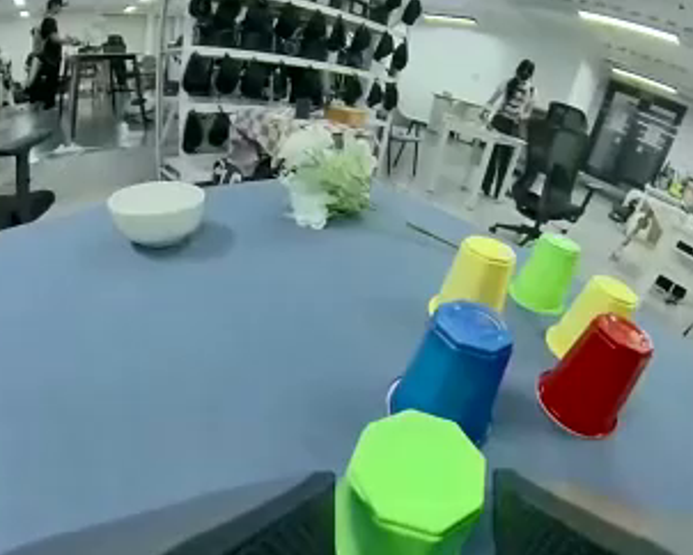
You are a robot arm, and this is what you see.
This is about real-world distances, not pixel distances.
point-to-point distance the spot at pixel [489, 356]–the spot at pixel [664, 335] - 37.6 cm.
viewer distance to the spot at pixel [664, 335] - 33.4 cm.
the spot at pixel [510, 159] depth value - 336.4 cm.
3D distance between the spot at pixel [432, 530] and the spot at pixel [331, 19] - 306.9 cm.
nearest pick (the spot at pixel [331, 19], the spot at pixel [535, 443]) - The spot at pixel [535, 443].
